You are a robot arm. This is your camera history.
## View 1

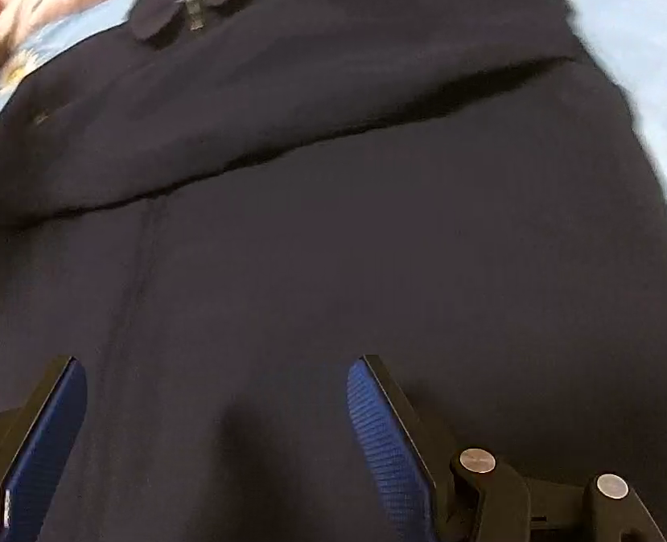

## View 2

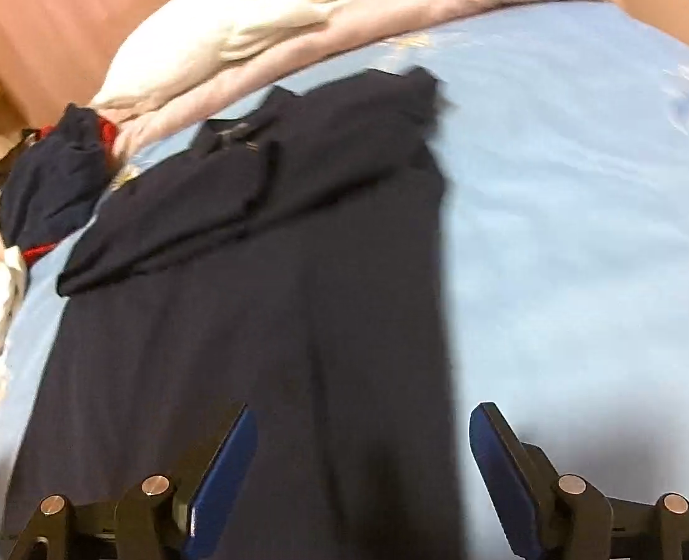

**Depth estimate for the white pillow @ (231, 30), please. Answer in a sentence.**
The white pillow @ (231, 30) lies at roughly 0.54 m from the camera.

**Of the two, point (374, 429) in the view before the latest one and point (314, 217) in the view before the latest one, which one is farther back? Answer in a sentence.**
Of point (374, 429) in the view before the latest one and point (314, 217) in the view before the latest one, the more remote from the camera is point (314, 217) in the view before the latest one.

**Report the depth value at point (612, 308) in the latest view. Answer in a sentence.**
Point (612, 308) in the latest view is at a depth of 0.17 m.

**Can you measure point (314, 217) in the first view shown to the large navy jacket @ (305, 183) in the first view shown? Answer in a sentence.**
Taking depth into account, point (314, 217) in the first view shown and the large navy jacket @ (305, 183) in the first view shown are 0.02 m apart.

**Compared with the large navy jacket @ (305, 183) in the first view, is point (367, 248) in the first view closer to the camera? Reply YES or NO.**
YES

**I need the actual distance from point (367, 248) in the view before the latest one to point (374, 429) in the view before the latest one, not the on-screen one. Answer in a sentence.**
Point (367, 248) in the view before the latest one and point (374, 429) in the view before the latest one sit about 0.11 m from each other.

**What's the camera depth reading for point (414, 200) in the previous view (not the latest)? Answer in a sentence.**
The depth of point (414, 200) in the previous view (not the latest) is 0.20 m.

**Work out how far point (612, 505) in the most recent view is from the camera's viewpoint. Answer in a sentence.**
The camera is separated from point (612, 505) in the most recent view by 0.06 m.

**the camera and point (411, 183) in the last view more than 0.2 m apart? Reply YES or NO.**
YES

